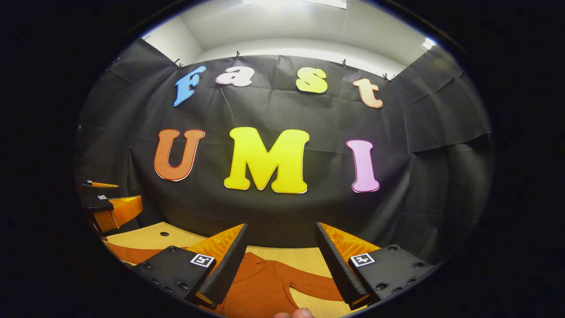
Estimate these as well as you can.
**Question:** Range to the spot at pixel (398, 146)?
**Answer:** About 684 millimeters.

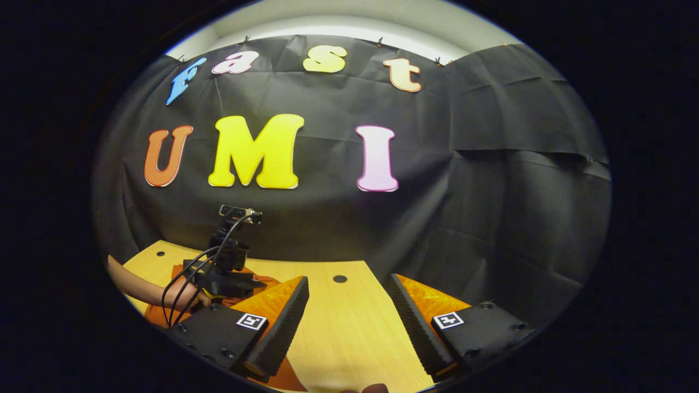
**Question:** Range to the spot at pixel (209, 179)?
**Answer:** About 512 millimeters.

